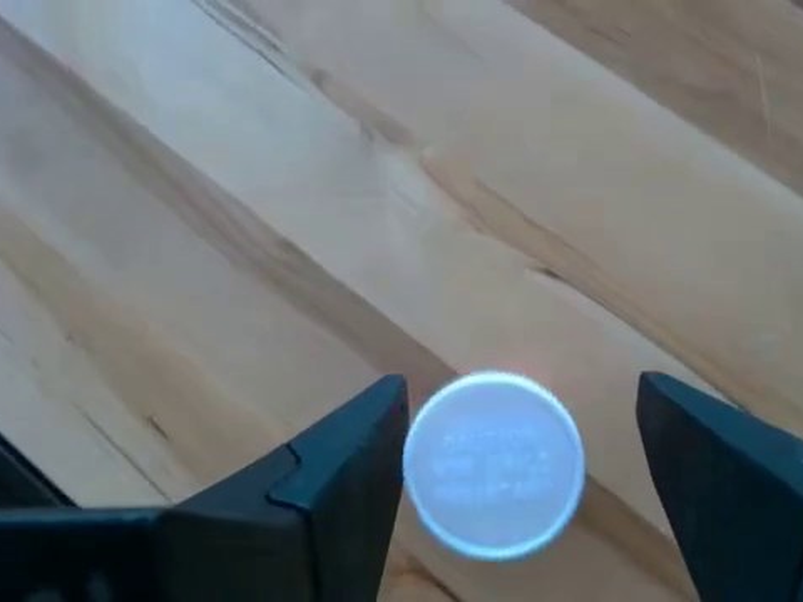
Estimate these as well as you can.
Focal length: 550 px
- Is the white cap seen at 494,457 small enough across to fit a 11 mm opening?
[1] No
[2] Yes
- [1] No
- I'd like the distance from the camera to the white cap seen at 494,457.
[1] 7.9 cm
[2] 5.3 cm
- [1] 7.9 cm
